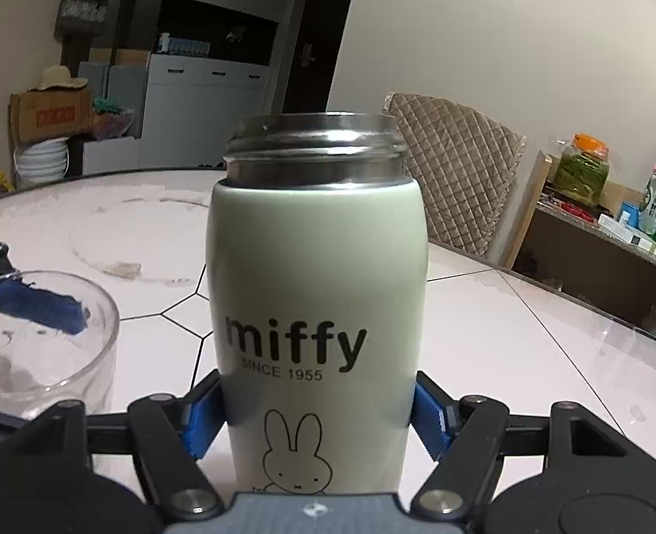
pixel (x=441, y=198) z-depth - 119 centimeters
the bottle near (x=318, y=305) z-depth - 8 centimeters
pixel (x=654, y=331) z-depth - 90 centimeters
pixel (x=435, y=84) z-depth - 123 centimeters
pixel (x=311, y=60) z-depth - 292 centimeters
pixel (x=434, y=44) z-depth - 119 centimeters
